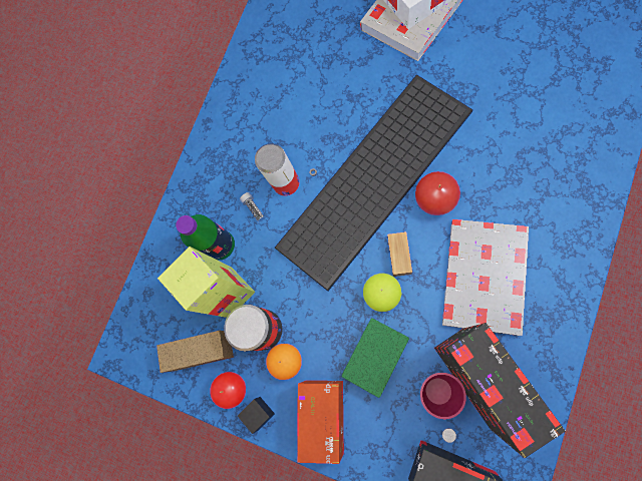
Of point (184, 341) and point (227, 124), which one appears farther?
point (227, 124)

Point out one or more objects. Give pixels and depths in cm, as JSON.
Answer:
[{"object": "keyboard", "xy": [372, 181], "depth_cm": 88.4}, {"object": "can", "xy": [277, 168], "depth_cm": 79.3}, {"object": "box", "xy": [205, 284], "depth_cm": 70.0}]

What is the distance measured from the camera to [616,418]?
5.161 feet

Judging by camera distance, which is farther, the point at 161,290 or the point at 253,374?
the point at 161,290

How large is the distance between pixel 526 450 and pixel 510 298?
28.5 centimetres

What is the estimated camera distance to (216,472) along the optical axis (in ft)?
5.646

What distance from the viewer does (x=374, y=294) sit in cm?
79.7

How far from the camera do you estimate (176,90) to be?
2.093 metres

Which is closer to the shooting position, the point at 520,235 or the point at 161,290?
the point at 520,235

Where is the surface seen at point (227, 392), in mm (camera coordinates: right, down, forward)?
(-158, 255, 801)

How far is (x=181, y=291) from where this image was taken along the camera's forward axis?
0.703 m

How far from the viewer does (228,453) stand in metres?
1.729

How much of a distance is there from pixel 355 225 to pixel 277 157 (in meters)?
0.192

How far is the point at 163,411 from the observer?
1.797 m

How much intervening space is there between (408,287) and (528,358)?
227 mm

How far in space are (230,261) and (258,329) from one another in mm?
194

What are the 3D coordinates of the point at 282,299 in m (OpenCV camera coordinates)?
(-0.071, 0.108, 0.878)

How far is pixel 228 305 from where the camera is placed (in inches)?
32.46
